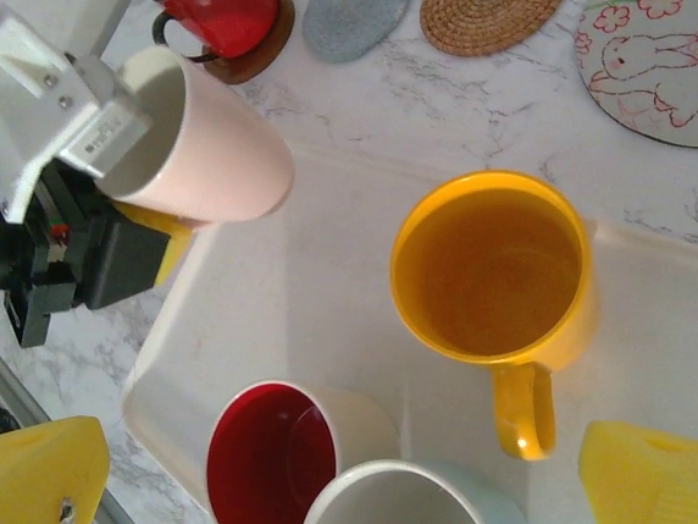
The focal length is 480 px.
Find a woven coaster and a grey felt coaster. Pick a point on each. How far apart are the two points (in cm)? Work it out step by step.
Woven coaster: pixel (482, 6), depth ≈ 34.8 cm
Grey felt coaster: pixel (358, 6), depth ≈ 40.9 cm
Offset across the image ≈ 9.4 cm
Depth offset = 40.9 − 34.8 = 6.1 cm
Distance = √(offset across the image² + depth offset²) = √(9.4² + 6.1²) = 11.2 cm
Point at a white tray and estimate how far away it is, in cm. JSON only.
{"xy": [280, 296], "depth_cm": 36.3}
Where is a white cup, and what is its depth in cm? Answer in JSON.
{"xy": [384, 503], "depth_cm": 22.5}
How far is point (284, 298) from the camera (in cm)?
36.0
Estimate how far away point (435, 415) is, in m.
0.281
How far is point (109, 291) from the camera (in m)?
0.257
